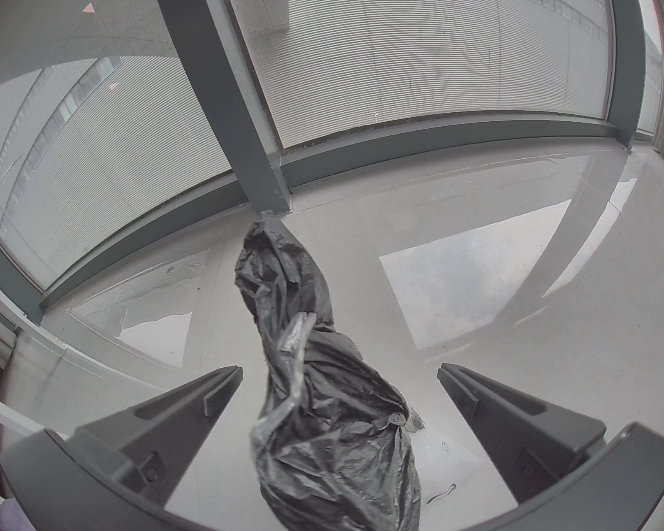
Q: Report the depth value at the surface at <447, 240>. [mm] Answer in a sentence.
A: Looking through the camera, the surface at <447, 240> is about 271 mm away.
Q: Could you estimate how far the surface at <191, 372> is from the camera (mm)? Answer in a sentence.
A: Along the camera's viewing axis, the surface at <191, 372> is 242 mm out.
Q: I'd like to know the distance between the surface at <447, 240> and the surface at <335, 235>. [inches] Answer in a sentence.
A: The distance separating the surface at <447, 240> and the surface at <335, 235> is roughly 6.5 in.
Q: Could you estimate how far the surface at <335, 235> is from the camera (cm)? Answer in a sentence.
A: Looking through the camera, the surface at <335, 235> is about 32.9 cm away.
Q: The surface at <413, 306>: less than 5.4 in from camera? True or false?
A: False
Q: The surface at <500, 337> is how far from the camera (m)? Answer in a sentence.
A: The camera sees the surface at <500, 337> at a depth of 0.179 m.
